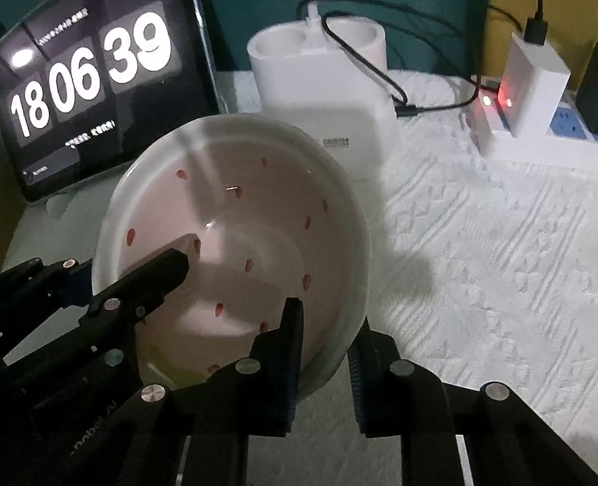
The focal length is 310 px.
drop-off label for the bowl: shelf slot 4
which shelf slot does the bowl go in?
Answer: Slot 4
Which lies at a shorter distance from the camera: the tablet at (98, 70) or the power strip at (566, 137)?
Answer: the power strip
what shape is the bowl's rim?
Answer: Round
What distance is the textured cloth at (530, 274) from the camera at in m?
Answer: 0.144m
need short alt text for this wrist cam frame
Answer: Robot gripper at a pink-lined bowl near a digital clock
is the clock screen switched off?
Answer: No, it's lit.
